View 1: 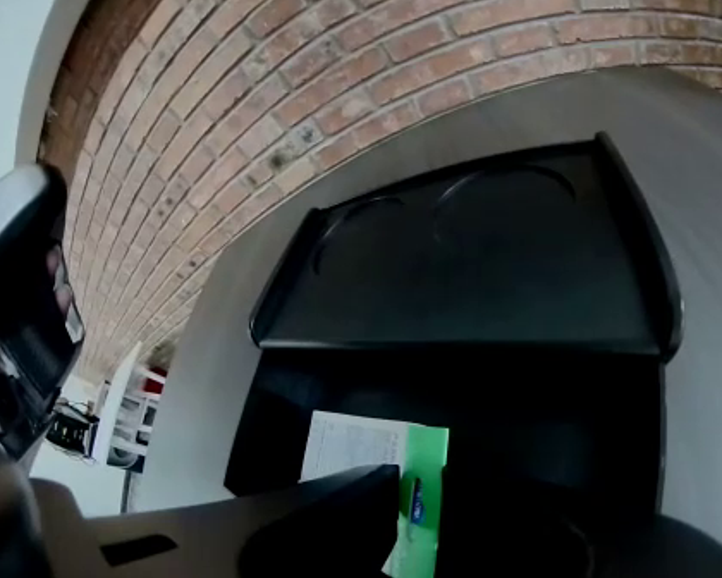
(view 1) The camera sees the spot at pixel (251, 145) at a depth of 55 cm.
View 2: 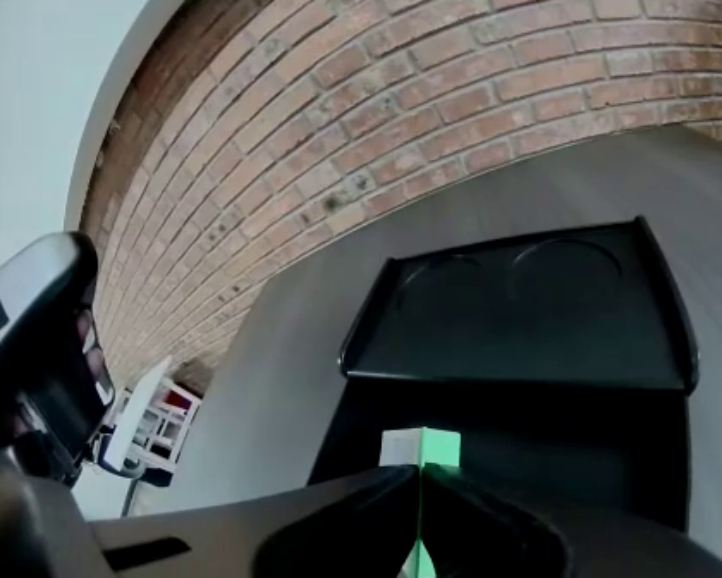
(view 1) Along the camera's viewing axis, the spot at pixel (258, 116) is 50 cm out.
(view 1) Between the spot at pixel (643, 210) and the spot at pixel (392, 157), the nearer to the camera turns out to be the spot at pixel (643, 210).
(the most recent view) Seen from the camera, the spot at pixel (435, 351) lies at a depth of 17 cm.
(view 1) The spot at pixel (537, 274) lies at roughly 9 cm from the camera.
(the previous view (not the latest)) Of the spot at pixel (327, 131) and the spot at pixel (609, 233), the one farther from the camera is the spot at pixel (327, 131).
